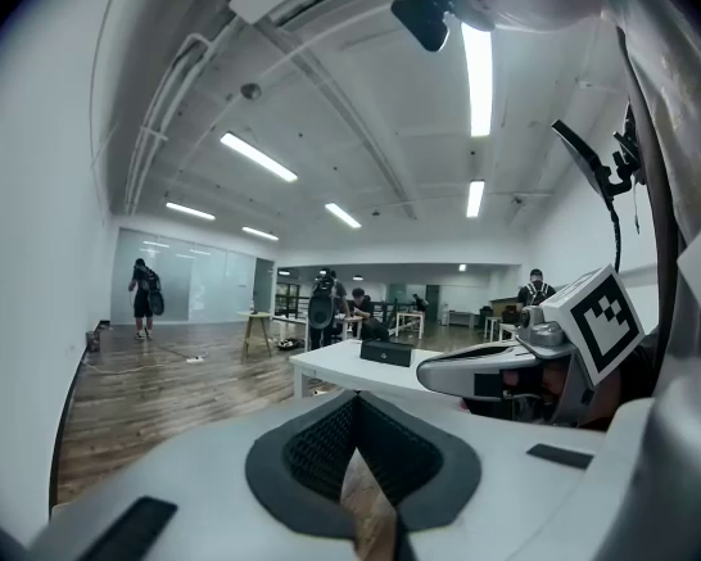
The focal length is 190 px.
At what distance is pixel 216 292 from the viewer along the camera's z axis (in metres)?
5.221

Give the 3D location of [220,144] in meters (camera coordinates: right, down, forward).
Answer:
(-2.357, -2.517, 2.795)

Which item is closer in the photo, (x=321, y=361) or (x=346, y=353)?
(x=321, y=361)

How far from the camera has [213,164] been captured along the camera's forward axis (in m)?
3.356

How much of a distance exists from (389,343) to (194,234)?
6.165 m

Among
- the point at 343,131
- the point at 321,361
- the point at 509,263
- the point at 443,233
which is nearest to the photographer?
the point at 321,361

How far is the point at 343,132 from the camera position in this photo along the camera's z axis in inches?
104.21

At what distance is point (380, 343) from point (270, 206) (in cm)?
573.2

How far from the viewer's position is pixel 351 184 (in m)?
4.112

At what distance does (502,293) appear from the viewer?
480.0cm

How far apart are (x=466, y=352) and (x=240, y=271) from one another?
686.9 centimetres

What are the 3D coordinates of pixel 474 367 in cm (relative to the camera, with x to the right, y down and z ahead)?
(9.8, 6.7, 12.7)

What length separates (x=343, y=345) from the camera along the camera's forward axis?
112.4 cm

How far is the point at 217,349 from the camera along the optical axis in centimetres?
286.3

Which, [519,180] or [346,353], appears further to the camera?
[519,180]

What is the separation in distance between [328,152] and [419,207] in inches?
99.02

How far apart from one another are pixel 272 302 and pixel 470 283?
641.2 centimetres

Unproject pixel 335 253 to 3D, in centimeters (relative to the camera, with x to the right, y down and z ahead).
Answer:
(-46.0, -84.6, 603.3)

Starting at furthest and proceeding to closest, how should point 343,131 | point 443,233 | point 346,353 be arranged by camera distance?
point 443,233 → point 343,131 → point 346,353

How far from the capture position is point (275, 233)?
691.4 centimetres

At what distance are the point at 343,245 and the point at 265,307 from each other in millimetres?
3288

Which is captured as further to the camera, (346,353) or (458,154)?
(458,154)

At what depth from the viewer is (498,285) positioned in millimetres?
4956
